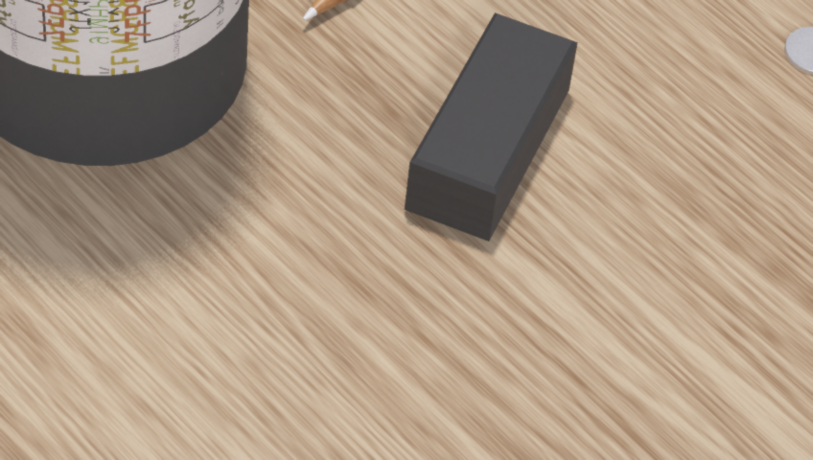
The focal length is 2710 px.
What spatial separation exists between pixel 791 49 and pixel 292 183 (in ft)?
0.539

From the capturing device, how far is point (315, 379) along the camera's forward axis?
751 millimetres

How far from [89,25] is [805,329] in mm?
220

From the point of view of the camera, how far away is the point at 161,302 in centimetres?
76.4

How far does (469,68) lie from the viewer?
0.795 m

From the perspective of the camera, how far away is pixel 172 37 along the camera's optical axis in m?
0.759

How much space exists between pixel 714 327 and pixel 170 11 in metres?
0.178

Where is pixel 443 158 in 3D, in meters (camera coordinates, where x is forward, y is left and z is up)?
(0.773, -0.011, 0.020)

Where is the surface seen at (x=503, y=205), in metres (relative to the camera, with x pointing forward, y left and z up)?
(0.786, -0.028, 0.007)

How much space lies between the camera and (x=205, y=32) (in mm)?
768

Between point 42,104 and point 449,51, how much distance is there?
0.131 metres

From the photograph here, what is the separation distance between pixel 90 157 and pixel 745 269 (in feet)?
0.633

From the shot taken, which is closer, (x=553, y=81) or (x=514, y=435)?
(x=514, y=435)

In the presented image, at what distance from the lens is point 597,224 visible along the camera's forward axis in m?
0.793

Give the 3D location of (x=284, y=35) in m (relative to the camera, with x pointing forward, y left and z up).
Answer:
(0.830, 0.037, 0.059)

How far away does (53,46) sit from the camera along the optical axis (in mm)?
754

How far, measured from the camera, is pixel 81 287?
76.5 cm

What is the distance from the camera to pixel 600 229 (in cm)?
79.2

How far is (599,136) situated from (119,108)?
5.73 inches
